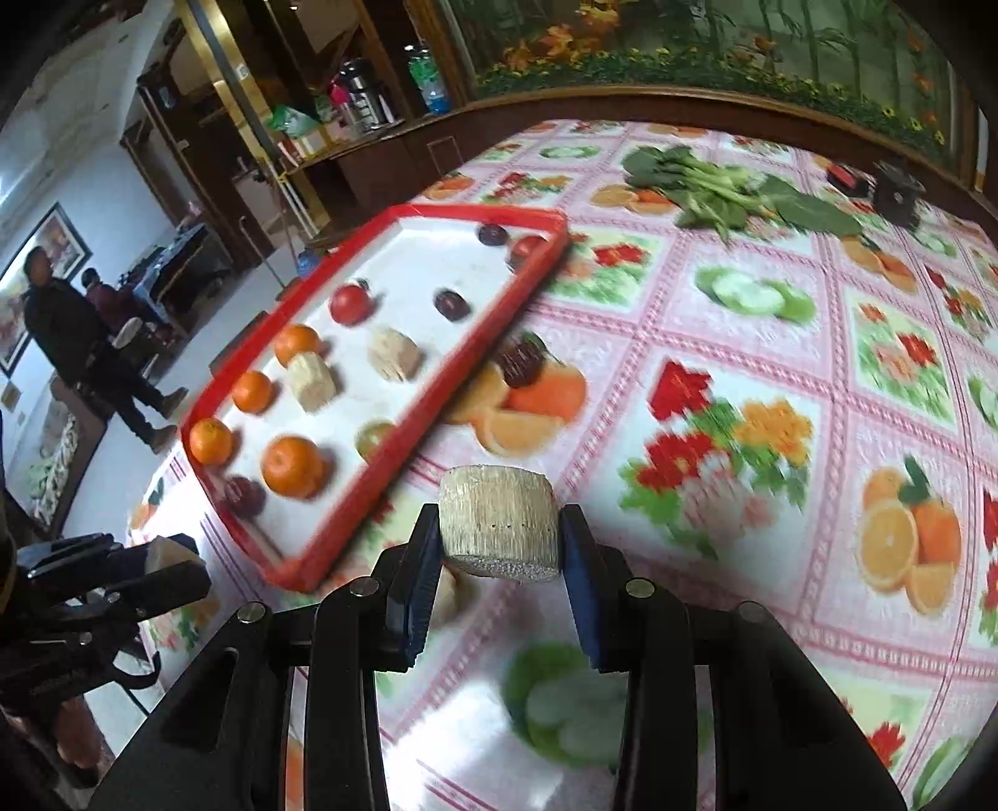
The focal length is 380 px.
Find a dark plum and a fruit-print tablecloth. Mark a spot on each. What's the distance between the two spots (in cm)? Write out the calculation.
Dark plum: pixel (523, 364), depth: about 20.0 cm
Fruit-print tablecloth: pixel (779, 386), depth: about 15.9 cm
Gap in the image plane: about 13.3 cm
Depth gap = 20.0 - 15.9 = 4.1 cm
Straight-line distance = sqrt(gap in the image plane^2 + depth gap^2) = sqrt(13.3^2 + 4.1^2) = 13.9 cm
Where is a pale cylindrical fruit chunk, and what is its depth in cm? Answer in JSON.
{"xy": [497, 521], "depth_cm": 9.8}
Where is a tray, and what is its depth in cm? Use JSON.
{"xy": [474, 343], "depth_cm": 20.2}
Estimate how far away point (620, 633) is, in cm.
6.7
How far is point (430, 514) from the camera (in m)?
0.109
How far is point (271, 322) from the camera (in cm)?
28.4
